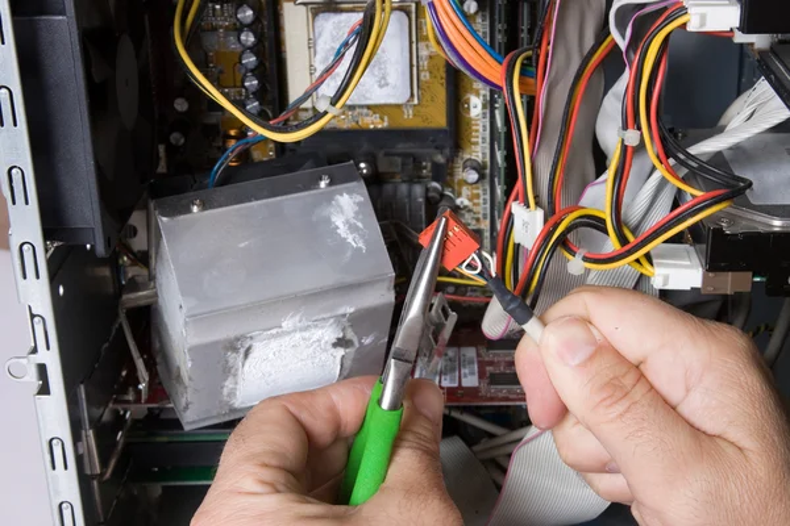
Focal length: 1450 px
Measured from the camera, the white cable sleeve located at [664, 192] is 58.8 centimeters away.
In this image, the depth of the silver metal box located at [269, 291] is roughly 58.7 centimeters.
The distance from the camera to the pliers located at [393, 380] is 53.0 centimeters.
From where the picture was taken, the black wire located at [566, 120] is about 59.7 centimeters away.
The z-distance from the camera to the point at [333, 434] is 56.6 centimeters.
The distance from the camera to the point at [346, 151] exceeds that to the point at [55, 36] by 12.8 centimeters.
The red wire located at [574, 121] appears at a camera distance of 60.9 centimeters.
The camera sees the point at [9, 155] at a depth of 54.2 centimeters.
